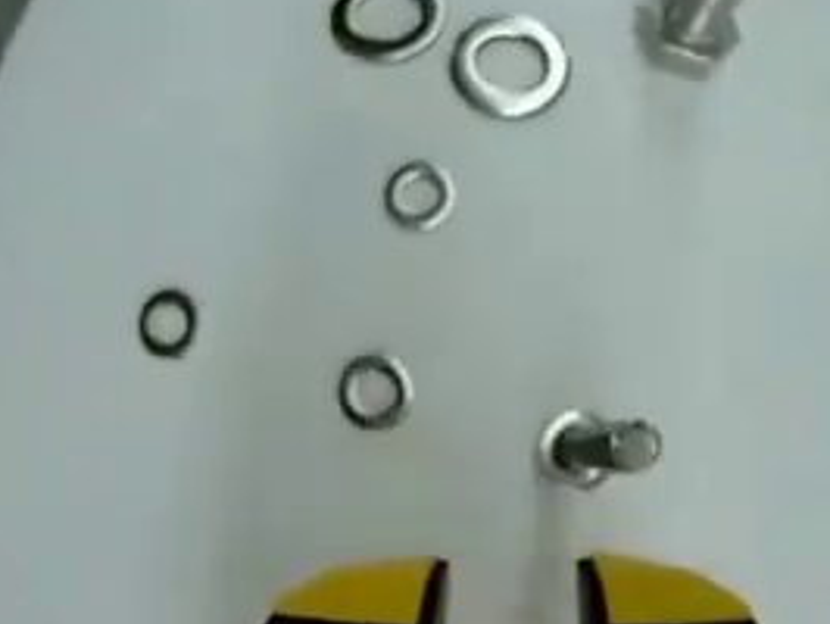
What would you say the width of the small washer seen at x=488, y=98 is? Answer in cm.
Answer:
3
